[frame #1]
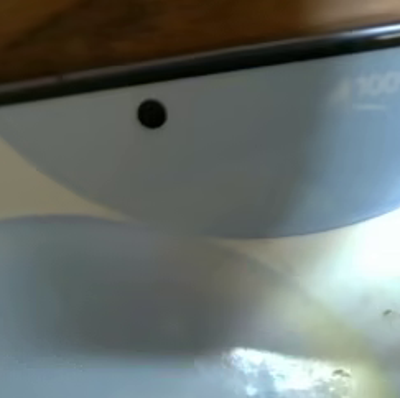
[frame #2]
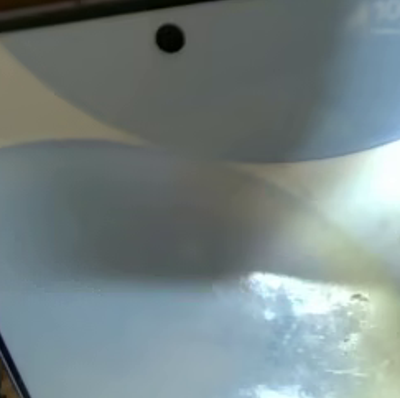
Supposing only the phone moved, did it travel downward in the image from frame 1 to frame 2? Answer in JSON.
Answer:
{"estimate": "no"}
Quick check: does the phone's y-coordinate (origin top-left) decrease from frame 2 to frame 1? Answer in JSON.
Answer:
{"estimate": "no"}
